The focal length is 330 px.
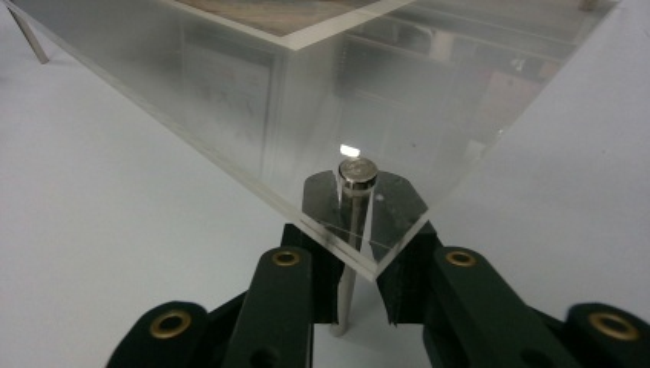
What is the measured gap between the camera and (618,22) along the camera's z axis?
18.7cm

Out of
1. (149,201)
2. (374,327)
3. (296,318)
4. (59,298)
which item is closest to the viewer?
(296,318)

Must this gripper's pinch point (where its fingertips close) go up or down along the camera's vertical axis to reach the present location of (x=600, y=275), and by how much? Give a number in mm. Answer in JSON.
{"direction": "down", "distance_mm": 25}

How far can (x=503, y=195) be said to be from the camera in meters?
0.135

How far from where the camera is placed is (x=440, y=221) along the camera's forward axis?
0.131 meters

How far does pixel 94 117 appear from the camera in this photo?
20.4cm

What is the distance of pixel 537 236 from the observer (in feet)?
0.406

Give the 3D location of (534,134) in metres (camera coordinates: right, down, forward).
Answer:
(0.095, -0.023, 0.151)

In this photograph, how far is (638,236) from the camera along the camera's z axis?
0.389 feet

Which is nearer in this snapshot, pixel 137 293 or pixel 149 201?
pixel 137 293

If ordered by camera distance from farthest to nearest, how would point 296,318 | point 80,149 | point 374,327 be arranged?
point 80,149 → point 374,327 → point 296,318

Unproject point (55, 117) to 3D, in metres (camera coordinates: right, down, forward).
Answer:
(-0.171, -0.042, 0.210)

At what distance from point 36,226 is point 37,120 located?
9.1cm

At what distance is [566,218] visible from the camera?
12.6cm

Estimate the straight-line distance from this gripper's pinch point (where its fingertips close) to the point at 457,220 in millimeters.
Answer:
49

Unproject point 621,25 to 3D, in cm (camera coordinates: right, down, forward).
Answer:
(16.5, -8.8, 18.5)

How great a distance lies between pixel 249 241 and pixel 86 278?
0.229 ft

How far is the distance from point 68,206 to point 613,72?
0.279 metres

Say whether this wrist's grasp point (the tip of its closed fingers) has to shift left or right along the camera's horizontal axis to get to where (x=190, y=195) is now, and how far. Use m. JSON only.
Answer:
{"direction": "left", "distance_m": 0.072}

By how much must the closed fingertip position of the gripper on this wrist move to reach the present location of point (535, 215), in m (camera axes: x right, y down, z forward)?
(0.073, 0.006, 0.016)

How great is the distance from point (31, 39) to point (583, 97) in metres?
0.369

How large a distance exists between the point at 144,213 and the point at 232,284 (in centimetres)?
6.0

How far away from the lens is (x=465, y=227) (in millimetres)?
130

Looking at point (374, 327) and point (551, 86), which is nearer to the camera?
point (374, 327)

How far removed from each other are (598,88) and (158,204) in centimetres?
21.9

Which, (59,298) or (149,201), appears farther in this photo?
(149,201)

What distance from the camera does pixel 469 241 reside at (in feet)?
0.414
